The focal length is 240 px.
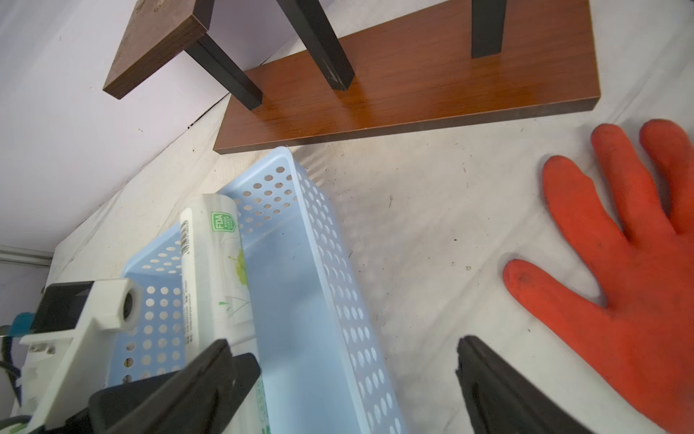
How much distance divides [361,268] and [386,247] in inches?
1.27

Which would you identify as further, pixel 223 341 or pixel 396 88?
pixel 396 88

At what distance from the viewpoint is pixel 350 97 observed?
0.306 m

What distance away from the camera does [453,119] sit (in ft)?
0.780

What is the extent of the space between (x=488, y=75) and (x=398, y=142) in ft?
0.328

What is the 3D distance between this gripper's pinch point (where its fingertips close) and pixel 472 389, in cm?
4.5

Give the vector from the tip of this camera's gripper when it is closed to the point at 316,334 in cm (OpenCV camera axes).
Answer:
(-2.6, 6.3, 14.8)

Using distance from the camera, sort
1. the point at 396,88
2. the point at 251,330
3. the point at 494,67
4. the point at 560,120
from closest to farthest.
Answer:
the point at 251,330 < the point at 560,120 < the point at 494,67 < the point at 396,88

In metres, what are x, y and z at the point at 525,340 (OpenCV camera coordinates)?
(0.130, 0.085, 0.173)

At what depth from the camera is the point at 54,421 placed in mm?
134

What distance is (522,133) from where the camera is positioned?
0.708 feet

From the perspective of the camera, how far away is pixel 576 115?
0.201 m

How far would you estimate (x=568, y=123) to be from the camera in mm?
202

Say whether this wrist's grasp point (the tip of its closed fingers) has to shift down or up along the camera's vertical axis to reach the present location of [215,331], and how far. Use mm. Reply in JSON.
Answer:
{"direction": "down", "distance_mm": 27}

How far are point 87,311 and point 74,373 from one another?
0.035 metres

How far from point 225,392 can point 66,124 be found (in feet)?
1.994

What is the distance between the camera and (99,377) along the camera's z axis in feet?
0.556

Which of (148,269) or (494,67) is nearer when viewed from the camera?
(494,67)

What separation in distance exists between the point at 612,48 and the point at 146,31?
44.9cm

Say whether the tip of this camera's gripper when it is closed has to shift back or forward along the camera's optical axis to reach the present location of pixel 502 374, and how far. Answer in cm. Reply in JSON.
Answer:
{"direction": "back", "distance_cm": 2.3}

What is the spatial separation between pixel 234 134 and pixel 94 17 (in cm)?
23.0

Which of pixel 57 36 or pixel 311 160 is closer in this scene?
pixel 311 160

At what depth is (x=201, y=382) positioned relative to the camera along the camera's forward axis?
0.080 m

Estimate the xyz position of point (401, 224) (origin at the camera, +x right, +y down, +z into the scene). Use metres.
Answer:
(0.058, 0.011, 0.239)

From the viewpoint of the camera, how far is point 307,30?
0.249 m

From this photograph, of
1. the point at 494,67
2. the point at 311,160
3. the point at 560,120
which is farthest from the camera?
the point at 311,160

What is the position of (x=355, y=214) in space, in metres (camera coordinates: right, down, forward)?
(0.014, 0.002, 0.267)
